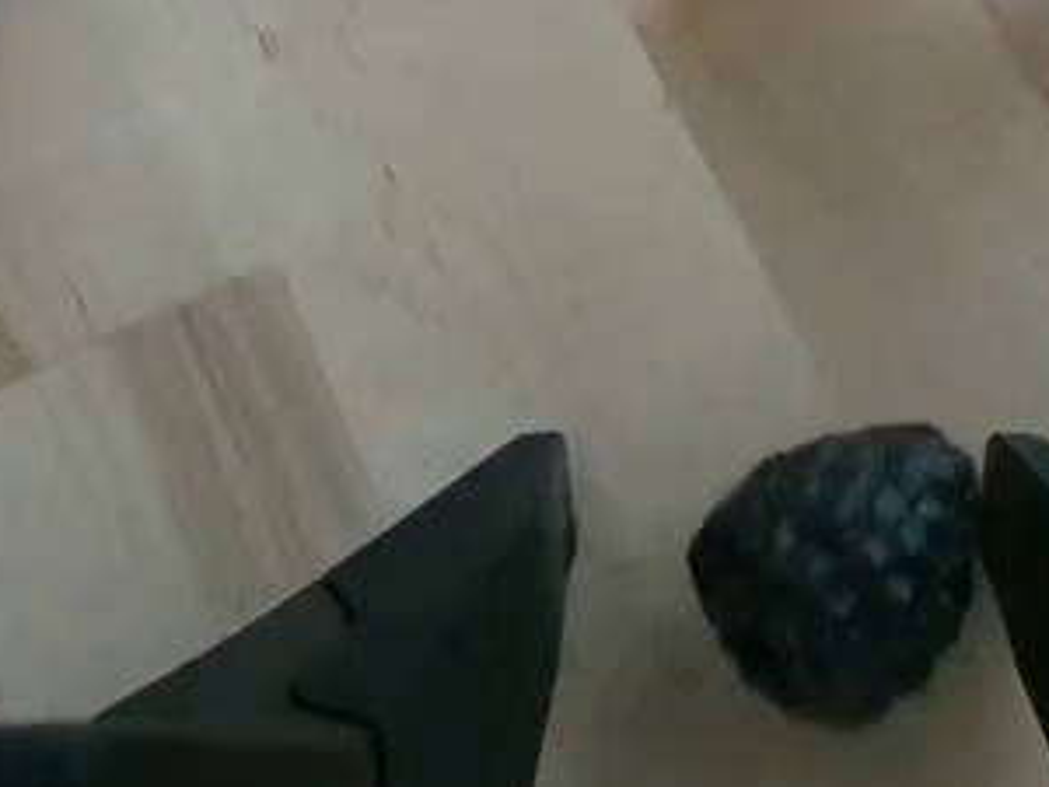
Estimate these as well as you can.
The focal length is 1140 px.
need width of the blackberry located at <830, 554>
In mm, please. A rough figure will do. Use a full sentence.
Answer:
From the image, the width of the blackberry located at <830, 554> is estimated at 25 mm.
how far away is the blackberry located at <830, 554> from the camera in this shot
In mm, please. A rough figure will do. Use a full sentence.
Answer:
The distance from the camera to the blackberry located at <830, 554> is 96 mm.
